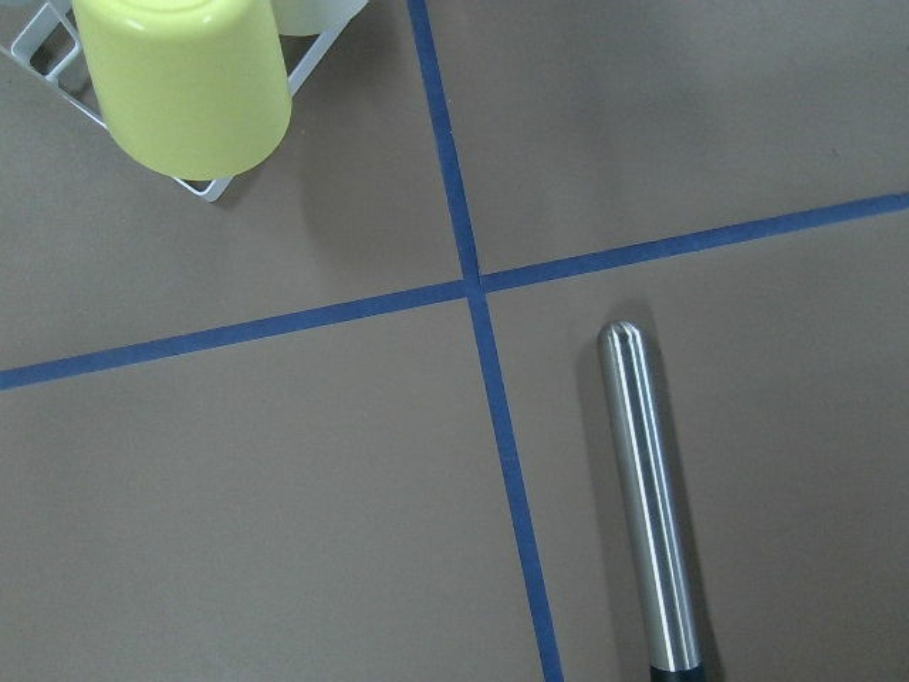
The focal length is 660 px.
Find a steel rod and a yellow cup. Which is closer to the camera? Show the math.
Steel rod: at (645, 499), depth ≈ 33.4 cm
Yellow cup: at (183, 77), depth ≈ 22.3 cm
Compare the depths: 22.3 < 33.4
Closer: yellow cup
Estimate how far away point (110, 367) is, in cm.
35.1
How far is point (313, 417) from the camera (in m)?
0.35
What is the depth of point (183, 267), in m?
0.35
